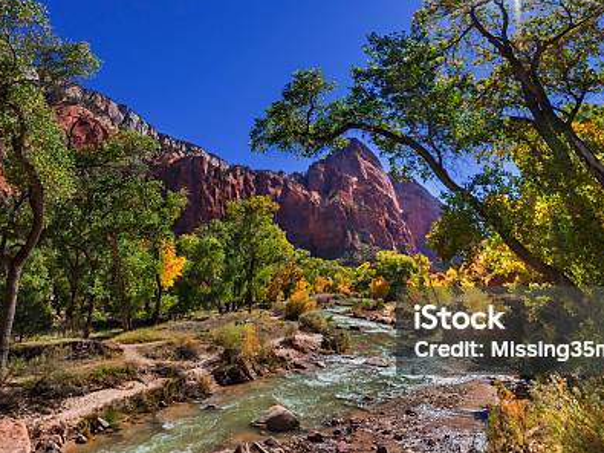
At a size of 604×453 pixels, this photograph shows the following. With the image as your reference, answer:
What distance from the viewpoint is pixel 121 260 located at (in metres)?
28.6

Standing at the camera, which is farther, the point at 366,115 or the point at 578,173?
the point at 366,115

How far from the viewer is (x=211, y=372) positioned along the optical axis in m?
20.1

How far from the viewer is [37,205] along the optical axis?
17.0 meters

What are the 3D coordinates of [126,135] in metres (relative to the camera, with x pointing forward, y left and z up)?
(24.42, 9.83, 5.10)

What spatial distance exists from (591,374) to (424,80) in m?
8.97

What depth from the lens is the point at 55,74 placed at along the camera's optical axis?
1743 centimetres

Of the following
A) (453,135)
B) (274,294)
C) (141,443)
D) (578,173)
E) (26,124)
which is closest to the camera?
(578,173)

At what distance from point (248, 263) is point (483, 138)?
41932 millimetres

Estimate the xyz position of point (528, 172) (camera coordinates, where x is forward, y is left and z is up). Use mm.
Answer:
(8772, -4675, 1119)

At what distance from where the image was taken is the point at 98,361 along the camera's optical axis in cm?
1832

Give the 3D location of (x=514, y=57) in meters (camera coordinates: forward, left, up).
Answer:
(9.62, -4.81, 3.82)

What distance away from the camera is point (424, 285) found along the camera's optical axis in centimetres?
5640

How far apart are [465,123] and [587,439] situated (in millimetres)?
6702

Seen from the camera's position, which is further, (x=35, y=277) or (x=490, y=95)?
(x=35, y=277)

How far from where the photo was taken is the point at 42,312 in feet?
111

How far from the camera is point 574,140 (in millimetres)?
8495

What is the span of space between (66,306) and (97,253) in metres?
20.2

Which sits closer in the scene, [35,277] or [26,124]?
[26,124]

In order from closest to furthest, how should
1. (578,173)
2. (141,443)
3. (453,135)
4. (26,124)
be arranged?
(578,173) → (453,135) → (141,443) → (26,124)

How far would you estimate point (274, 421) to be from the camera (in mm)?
13767

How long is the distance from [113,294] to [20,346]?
17.6 m

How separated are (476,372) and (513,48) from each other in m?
16.7
